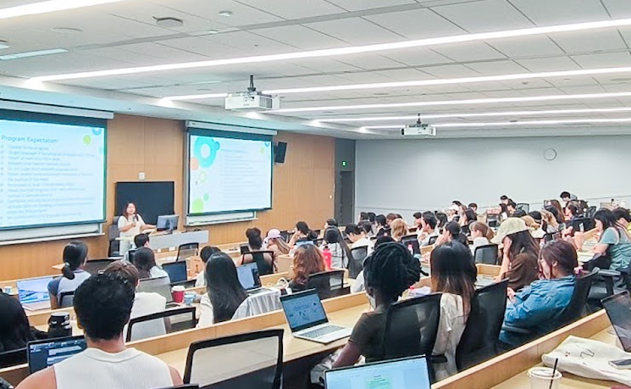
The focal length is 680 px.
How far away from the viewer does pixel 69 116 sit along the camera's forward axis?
11.3 meters

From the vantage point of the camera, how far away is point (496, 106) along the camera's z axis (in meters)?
11.9

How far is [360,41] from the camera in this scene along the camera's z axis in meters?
6.70

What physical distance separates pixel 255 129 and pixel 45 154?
17.3 feet

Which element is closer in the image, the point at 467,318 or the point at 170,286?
the point at 467,318

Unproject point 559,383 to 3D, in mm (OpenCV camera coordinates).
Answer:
(1030, 799, 2796)

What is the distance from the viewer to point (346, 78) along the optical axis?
8979 millimetres

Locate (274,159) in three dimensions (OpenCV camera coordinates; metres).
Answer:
(-0.96, -0.78, 16.17)

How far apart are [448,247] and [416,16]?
2.55 meters

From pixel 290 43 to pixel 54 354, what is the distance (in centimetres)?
463

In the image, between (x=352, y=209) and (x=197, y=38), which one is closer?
(x=197, y=38)

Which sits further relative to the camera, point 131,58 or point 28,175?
point 28,175

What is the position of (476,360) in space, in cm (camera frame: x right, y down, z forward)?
(96, 100, 398)

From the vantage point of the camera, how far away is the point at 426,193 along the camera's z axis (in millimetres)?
19362

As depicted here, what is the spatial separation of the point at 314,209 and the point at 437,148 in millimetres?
3979

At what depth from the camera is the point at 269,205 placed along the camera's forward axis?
52.1 ft

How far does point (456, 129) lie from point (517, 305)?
1271 cm

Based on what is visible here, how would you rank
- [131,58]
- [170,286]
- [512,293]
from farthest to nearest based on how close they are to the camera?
[131,58] > [170,286] > [512,293]

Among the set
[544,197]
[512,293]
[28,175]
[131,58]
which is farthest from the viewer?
[544,197]

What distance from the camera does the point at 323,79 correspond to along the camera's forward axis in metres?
9.09

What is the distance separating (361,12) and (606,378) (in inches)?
144

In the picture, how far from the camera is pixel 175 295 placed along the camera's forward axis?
18.4 feet

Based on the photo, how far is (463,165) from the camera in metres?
18.9
